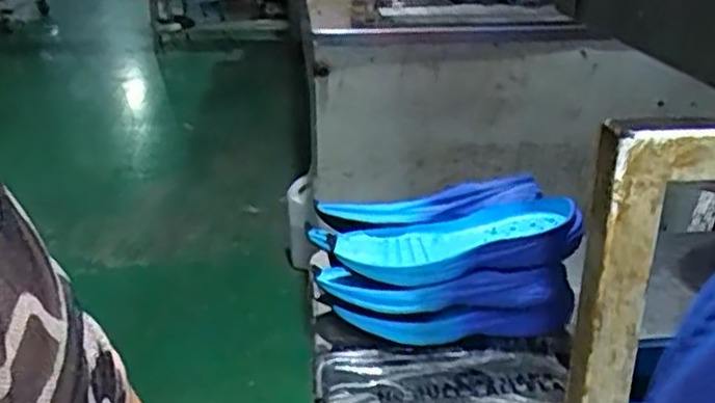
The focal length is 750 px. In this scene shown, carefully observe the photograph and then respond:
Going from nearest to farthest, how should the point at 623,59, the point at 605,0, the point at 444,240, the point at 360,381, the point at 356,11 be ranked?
1. the point at 605,0
2. the point at 360,381
3. the point at 444,240
4. the point at 623,59
5. the point at 356,11

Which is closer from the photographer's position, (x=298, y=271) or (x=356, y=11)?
(x=356, y=11)

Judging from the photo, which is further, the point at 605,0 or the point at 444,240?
the point at 444,240

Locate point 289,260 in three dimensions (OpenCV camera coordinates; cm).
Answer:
(-20.8, 18.0, 229.5)

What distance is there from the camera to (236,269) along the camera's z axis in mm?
2402

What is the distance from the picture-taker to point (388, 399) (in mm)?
665

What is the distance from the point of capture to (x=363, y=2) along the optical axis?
70.76 inches

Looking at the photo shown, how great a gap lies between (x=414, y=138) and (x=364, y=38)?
243 mm

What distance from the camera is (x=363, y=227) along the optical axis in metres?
0.812

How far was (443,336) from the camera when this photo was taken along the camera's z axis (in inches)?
29.08

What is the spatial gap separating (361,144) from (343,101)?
3.99 inches

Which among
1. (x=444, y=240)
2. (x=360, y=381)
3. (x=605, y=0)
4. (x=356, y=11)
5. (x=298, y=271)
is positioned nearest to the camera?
(x=605, y=0)

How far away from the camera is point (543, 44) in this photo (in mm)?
1569

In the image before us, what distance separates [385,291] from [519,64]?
981 mm

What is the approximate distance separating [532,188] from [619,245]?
0.430 metres

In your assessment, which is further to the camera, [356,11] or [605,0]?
[356,11]

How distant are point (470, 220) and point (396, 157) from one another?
2.727 ft

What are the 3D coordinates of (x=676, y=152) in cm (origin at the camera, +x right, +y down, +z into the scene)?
(14.5, -2.2, 34.1)

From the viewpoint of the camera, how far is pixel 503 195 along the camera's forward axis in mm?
793

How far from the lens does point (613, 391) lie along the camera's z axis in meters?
0.390

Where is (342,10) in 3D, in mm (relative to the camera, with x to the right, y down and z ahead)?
(-37, -464, 1827)

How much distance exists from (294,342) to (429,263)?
1.434 meters

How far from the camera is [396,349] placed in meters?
0.733
